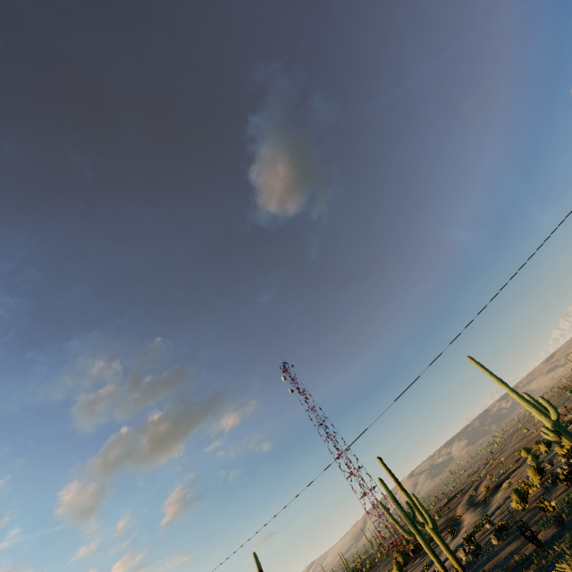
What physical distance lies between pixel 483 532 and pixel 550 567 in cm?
2390

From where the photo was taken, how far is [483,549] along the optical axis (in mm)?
26469

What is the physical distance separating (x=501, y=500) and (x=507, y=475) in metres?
28.6

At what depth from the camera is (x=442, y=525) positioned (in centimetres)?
6988

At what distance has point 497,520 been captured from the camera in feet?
107

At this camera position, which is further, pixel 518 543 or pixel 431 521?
pixel 431 521

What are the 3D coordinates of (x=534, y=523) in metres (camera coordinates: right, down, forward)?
(20.01, 19.15, 23.08)

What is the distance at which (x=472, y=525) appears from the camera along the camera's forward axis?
1731 inches

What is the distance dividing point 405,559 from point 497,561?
47715 mm

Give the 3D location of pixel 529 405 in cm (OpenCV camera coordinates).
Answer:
(1788, 876, 2100)

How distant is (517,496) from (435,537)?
11895 millimetres

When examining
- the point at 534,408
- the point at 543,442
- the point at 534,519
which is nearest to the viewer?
the point at 534,408

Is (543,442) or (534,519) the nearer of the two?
(534,519)

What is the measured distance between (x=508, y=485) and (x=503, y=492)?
4.83 feet

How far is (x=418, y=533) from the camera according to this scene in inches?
889

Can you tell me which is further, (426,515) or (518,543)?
(426,515)

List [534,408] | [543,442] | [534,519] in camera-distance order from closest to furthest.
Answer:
[534,408], [534,519], [543,442]

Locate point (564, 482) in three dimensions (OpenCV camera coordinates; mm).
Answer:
(24397, 17191, 25062)

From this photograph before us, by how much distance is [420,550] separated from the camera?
2416 inches

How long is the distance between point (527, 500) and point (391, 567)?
209ft

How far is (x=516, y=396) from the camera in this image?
2161 cm

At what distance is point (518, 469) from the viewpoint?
197ft

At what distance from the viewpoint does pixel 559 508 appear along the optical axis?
2088 centimetres
